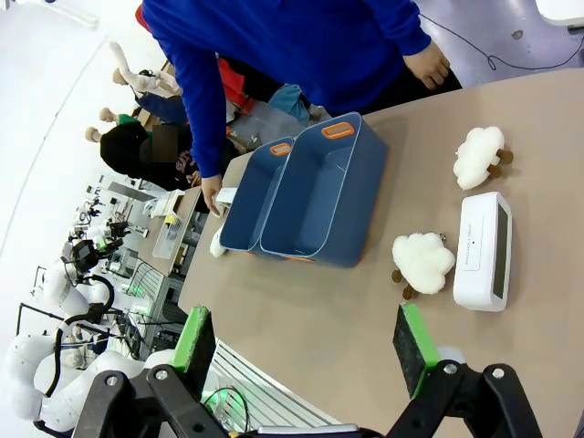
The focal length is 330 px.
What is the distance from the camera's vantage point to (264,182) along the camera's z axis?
2.901 feet

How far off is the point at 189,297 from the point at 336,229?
2.457 feet

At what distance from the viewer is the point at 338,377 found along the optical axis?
0.49 m

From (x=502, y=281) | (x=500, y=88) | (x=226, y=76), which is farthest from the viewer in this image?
(x=226, y=76)

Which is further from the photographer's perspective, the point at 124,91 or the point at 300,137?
the point at 124,91

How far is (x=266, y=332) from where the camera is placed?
68.4cm

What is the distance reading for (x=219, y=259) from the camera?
1.00 m

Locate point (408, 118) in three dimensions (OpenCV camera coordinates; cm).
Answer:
(22.4, -20.8, 59.3)

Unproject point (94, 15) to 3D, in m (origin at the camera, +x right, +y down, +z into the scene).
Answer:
(-2.992, -3.171, 3.597)

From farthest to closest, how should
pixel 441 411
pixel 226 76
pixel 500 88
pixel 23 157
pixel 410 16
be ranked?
pixel 23 157 > pixel 226 76 > pixel 410 16 > pixel 500 88 > pixel 441 411

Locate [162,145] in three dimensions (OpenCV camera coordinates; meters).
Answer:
(-0.982, -0.603, 2.318)

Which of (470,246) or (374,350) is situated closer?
(470,246)

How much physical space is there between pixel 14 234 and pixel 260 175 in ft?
13.77

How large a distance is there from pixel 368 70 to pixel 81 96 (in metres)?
4.74

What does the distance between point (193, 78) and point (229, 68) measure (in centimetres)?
157.5

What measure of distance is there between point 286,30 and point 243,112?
385.4 cm

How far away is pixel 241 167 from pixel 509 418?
113.1 centimetres

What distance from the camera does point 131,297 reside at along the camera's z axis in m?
1.88

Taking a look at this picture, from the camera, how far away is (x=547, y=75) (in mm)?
369

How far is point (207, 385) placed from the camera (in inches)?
38.34

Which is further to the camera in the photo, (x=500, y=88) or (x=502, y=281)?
(x=500, y=88)

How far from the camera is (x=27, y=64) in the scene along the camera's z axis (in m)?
3.20

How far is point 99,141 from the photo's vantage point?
3.10 metres
